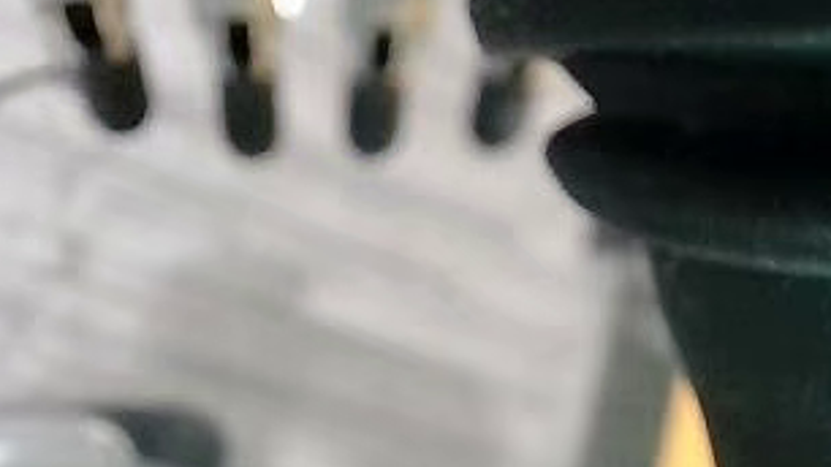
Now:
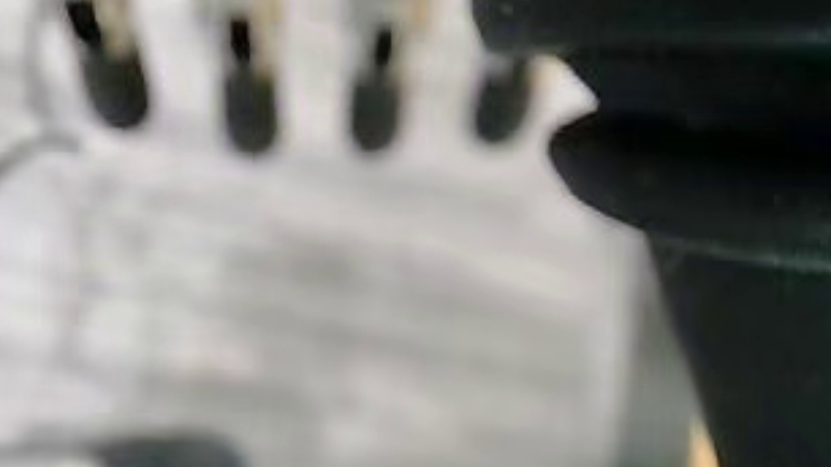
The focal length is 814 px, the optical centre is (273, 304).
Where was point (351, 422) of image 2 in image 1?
[329, 419]
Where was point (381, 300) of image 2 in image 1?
[373, 304]
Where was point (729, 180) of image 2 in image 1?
on the gripper
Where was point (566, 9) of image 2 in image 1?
on the gripper
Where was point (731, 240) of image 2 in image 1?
on the gripper
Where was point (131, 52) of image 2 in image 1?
on the gripper
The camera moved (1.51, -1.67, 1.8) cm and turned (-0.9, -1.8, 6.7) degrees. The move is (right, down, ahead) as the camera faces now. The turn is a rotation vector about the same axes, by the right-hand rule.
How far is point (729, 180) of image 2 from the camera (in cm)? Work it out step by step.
Same point in image 1: it moves with the camera, so can't triangulate
Depth ≈ 6.1 cm
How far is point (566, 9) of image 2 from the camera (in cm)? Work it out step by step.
Same point in image 1: it moves with the camera, so can't triangulate
Depth ≈ 6.5 cm
